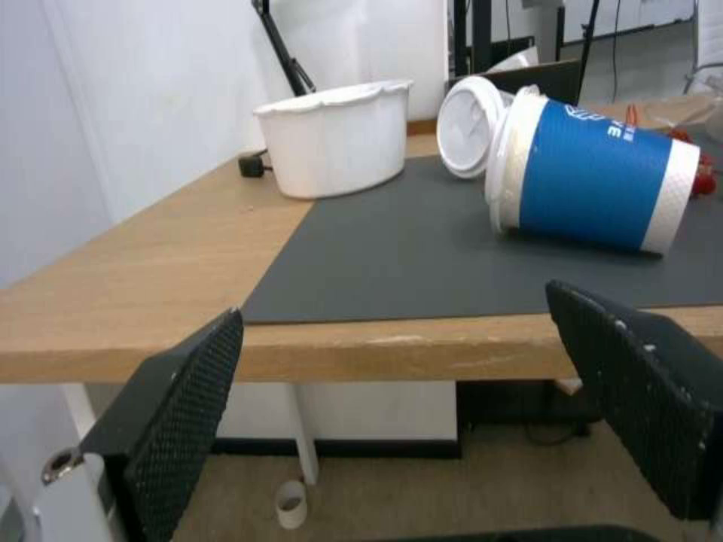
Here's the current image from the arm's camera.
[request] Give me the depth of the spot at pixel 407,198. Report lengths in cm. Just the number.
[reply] 43.5
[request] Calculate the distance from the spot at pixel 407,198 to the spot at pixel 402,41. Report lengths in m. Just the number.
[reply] 0.409
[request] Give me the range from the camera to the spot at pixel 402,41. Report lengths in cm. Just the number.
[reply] 73.0
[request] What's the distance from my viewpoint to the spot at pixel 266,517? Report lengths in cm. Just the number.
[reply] 106.5
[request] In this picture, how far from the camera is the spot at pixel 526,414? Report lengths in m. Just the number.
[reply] 1.159
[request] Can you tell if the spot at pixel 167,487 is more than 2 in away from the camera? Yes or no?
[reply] Yes.
